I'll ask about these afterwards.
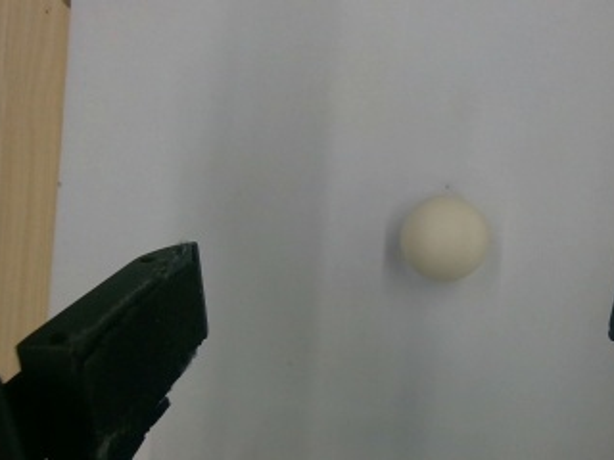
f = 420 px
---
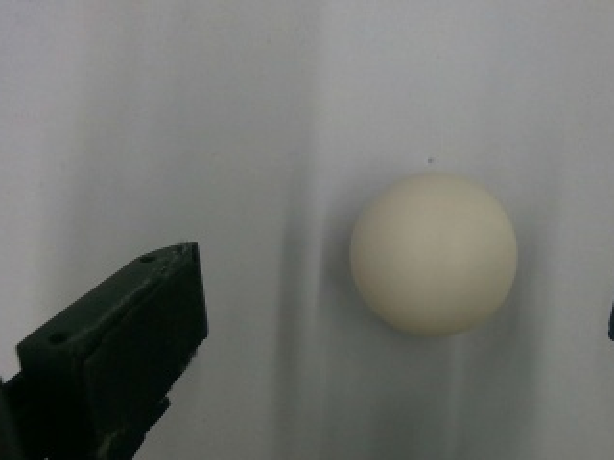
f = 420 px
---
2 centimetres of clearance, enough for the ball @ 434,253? no
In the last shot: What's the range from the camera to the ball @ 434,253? 8.8 centimetres from the camera.
